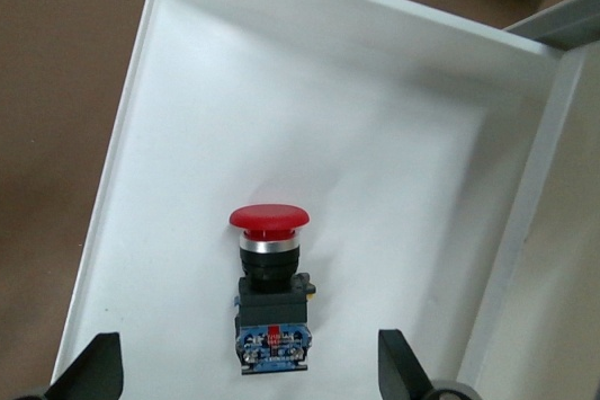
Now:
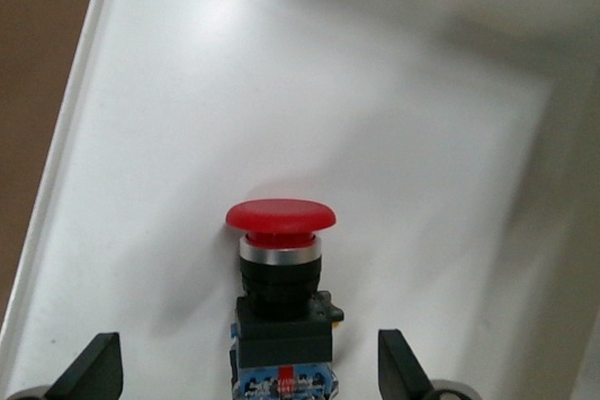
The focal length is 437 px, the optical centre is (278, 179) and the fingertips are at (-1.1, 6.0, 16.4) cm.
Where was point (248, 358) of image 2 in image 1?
[246, 320]
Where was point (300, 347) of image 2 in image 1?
[283, 312]
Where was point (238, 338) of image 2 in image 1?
[239, 306]
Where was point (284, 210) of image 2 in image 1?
[271, 213]
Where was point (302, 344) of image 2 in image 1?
[285, 310]
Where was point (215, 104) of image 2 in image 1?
[222, 134]
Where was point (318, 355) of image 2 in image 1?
[297, 318]
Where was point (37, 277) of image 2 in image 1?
[94, 263]
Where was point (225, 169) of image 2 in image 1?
[229, 181]
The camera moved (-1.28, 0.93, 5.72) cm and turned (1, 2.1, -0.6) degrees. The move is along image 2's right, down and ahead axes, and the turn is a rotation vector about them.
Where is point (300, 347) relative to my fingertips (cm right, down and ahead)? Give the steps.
Same point in image 1: (283, 312)
Lens distortion: small
With the camera's turn undone = (283, 312) rotated by (-1, -2.1, 0.6) degrees = (266, 320)
Parallax in x = 266 - 300 = -34 px
Pixels from centre = 266 - 278 = -12 px
Depth = (focal length × move right - pixels from centre × move ahead) / parallax = (437 × (-1.28) - (-12) × 5.72) / (-34) = (-559.36 - (-68.64)) / (-34) = -490.72 / (-34) = 14.4 cm
Right of the camera = (x - centre x) × depth / focal length = (300 - 278) × 14.4 / 437 = 0.7 cm
Down from the camera = (y - centre y) × depth / focal length = (347 - 179) × 14.4 / 437 = 5.5 cm
From the fingertips = (right, down, depth) - fingertips = (0.7, 5.5, 14.4) - (-1.1, 6.0, 16.4) = (1.8, -0.5, -2.0) cm
Between the fingers? yes
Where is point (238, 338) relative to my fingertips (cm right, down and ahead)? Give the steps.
Same point in image 1: (239, 306)
Lens distortion: small
With the camera's turn undone = (239, 306) rotated by (-1, -2.1, 0.6) degrees = (221, 314)
Parallax in y = 314 - 338 = -24 px
Pixels from centre = 314 - 179 = 135 px
Depth = (focal length × move down - pixels from centre × move ahead) / parallax = (437 × 0.93 - 135 × 5.72) / (-24) = (406.41 - 772.2) / (-24) = -365.79 / (-24) = 15.2 cm
Right of the camera = (x - centre x) × depth / focal length = (238 - 278) × 15.2 / 437 = -1.4 cm
Down from the camera = (y - centre y) × depth / focal length = (338 - 179) × 15.2 / 437 = 5.5 cm
From the fingertips = (right, down, depth) - fingertips = (-1.4, 5.5, 15.2) - (-1.1, 6.0, 16.4) = (-0.3, -0.5, -1.2) cm
Between the fingers? yes
